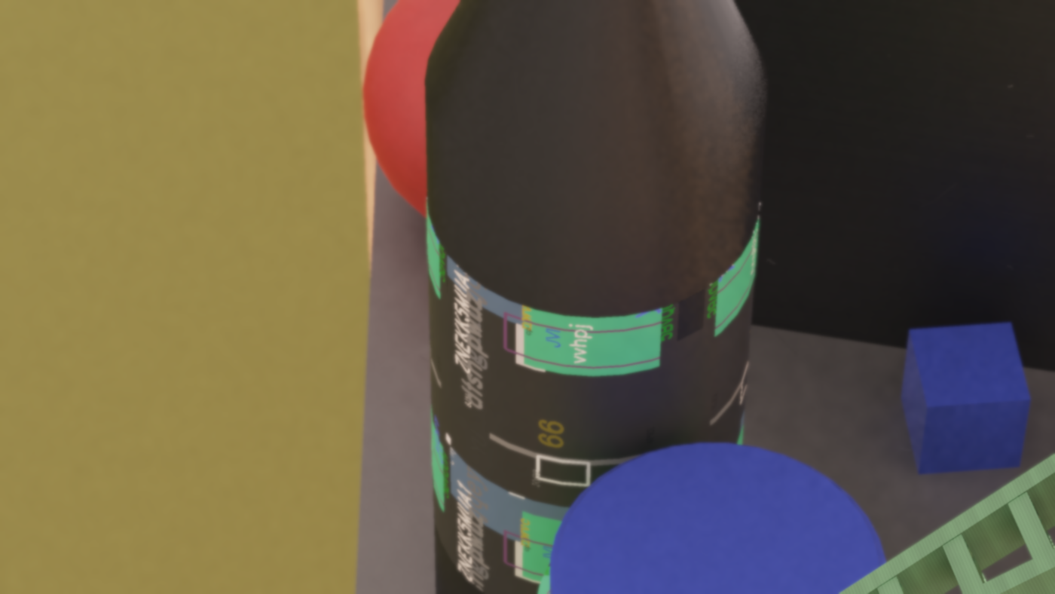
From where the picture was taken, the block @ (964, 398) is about 94.9 cm away.
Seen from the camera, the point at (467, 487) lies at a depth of 86.5 cm.
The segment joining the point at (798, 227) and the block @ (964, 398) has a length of 6.6 cm.
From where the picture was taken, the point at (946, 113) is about 93.0 cm away.
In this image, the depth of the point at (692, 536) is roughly 81.2 cm.
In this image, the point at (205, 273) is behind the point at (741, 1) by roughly 116.5 cm.
